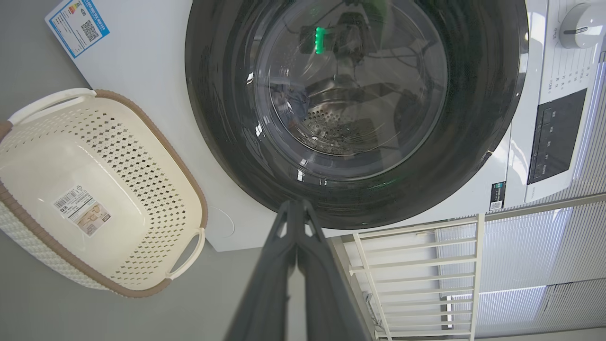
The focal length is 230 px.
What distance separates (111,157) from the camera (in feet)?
1.322

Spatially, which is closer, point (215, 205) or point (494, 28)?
point (494, 28)

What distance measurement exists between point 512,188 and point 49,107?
0.678 m

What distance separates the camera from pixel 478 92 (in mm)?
280

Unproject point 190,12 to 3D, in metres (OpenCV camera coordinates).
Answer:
(-0.142, -0.196, 0.284)

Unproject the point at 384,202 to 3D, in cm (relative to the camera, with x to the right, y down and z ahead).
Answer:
(14.0, 6.1, 38.4)

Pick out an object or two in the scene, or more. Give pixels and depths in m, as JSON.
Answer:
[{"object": "control panel", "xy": [553, 137], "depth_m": 0.328}]

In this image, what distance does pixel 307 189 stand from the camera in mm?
410

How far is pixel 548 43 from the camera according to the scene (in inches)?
10.37

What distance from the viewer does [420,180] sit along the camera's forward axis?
35.9 cm

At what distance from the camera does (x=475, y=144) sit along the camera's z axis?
310mm

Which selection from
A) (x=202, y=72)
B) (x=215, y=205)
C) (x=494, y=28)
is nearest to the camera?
(x=494, y=28)

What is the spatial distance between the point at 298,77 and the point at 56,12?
1.320ft

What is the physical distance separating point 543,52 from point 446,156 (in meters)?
0.173

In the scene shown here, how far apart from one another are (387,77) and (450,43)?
8.5cm

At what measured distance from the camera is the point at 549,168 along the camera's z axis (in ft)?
1.166

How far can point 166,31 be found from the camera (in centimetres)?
32.5

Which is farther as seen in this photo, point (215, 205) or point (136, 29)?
point (215, 205)
